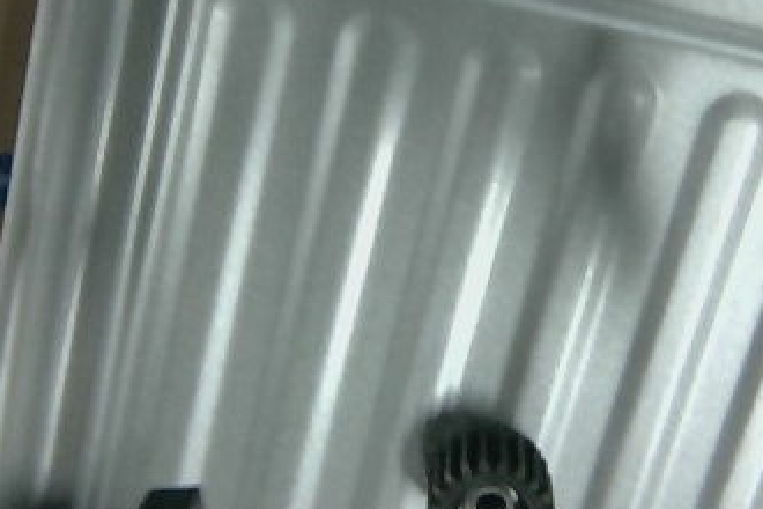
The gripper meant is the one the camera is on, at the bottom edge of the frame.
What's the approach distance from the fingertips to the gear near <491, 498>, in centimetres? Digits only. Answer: 2.2
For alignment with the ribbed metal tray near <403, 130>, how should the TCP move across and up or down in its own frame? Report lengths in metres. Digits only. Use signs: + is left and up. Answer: (0.019, 0.054)
